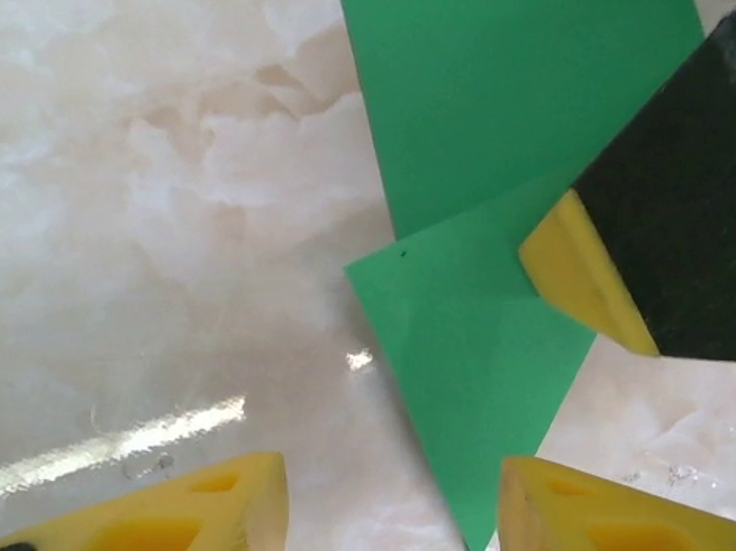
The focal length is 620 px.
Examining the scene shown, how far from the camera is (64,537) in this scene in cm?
6.8

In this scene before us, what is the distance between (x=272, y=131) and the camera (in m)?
0.191

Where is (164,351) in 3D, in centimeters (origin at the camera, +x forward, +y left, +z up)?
(17.7, 5.8, -2.2)

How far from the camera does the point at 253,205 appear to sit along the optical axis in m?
0.187

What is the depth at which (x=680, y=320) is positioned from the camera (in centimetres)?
10.4

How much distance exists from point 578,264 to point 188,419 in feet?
0.382

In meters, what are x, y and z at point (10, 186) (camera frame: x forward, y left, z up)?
(0.180, 0.104, 0.026)

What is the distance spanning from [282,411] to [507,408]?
0.209 feet

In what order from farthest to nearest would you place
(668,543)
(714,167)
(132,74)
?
(132,74) → (714,167) → (668,543)

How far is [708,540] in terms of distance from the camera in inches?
2.57

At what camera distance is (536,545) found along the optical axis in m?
0.074

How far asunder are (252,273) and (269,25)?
0.081m

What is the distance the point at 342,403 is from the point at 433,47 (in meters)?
0.118

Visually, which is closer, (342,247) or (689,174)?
(689,174)

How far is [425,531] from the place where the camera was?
176 mm

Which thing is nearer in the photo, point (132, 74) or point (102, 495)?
point (102, 495)

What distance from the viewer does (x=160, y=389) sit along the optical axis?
6.90 inches

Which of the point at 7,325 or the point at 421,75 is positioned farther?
the point at 421,75

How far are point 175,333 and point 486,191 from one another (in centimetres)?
10.3

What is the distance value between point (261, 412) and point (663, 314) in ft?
0.373

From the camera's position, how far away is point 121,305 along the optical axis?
0.178m

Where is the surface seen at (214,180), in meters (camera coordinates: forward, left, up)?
(0.187, 0.046, 0.029)

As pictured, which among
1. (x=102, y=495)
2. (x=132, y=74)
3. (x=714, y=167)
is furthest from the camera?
(x=132, y=74)
